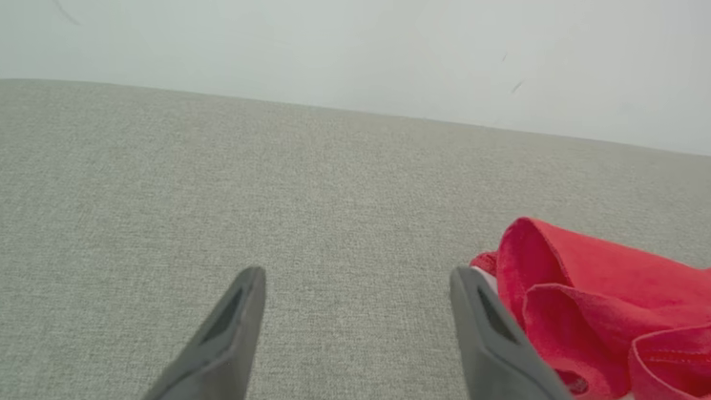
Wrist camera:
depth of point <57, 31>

Maybe 21.9 in.

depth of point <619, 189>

Maybe 16.0 in.

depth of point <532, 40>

Maybe 24.4 in.

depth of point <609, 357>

Maybe 7.5 in.

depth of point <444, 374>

Maybe 8.6 in.

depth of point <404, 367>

Maybe 8.6 in.

